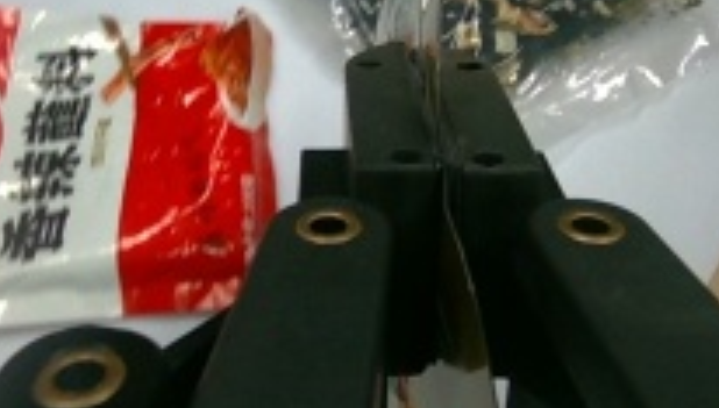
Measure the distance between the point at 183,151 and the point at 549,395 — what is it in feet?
0.804

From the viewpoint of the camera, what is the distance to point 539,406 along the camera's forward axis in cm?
8.2

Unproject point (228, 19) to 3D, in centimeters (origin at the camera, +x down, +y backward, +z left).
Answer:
(-9.1, -36.5, 6.4)

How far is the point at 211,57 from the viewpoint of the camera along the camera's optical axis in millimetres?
327

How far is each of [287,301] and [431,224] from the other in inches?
1.06

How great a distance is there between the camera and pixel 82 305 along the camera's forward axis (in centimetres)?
28.2

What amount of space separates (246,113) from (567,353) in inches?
10.22

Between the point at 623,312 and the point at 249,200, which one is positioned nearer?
the point at 623,312

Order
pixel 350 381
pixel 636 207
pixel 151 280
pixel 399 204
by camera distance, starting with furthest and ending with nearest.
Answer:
pixel 636 207 > pixel 151 280 > pixel 399 204 > pixel 350 381

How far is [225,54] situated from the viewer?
327mm

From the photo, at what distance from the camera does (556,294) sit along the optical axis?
72mm

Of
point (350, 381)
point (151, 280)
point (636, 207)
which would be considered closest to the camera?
point (350, 381)

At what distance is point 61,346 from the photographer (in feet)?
0.213

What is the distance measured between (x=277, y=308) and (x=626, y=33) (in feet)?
1.074

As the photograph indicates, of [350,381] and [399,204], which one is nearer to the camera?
[350,381]

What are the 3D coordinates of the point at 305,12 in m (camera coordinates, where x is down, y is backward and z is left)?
(-0.095, -0.369, 0.027)

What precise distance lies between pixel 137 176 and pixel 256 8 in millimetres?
116

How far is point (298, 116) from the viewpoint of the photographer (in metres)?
0.337

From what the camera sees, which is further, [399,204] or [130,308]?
[130,308]

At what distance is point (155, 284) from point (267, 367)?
9.20 inches

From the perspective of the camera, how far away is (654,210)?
1.054 feet

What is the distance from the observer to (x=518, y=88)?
1.080ft

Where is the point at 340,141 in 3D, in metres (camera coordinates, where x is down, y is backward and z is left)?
(-0.028, -0.331, 0.008)
